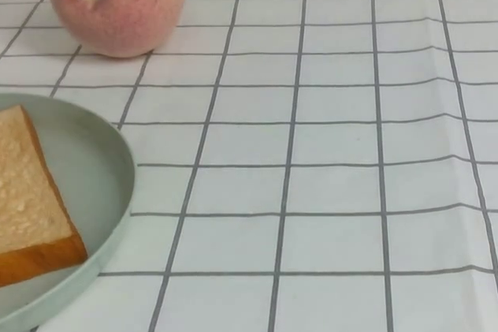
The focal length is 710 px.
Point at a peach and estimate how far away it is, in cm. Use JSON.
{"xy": [117, 4], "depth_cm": 42.9}
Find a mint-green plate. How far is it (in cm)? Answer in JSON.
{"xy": [97, 161], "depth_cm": 36.9}
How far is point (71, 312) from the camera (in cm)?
29.7
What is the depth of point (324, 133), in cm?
39.3
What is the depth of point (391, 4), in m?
0.514
